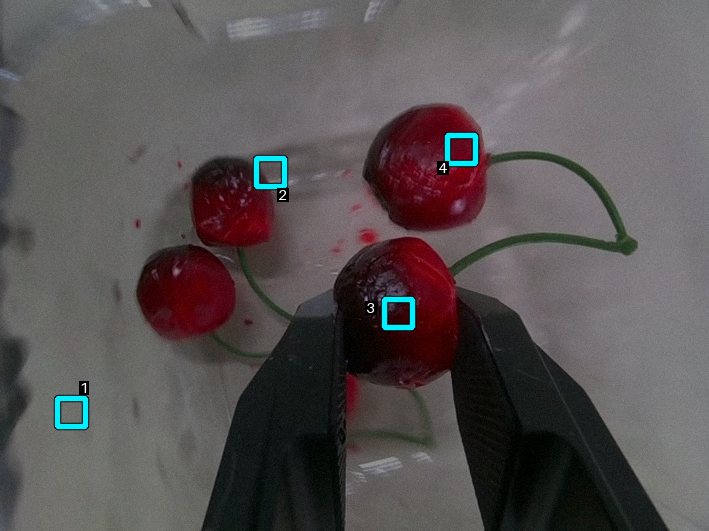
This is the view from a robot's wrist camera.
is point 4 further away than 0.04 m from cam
Yes

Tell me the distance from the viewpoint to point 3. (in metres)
0.080 m

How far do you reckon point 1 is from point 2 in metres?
0.112 m

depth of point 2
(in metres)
0.163 m

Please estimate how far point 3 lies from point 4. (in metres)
0.037 m

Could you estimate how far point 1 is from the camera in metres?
0.153 m

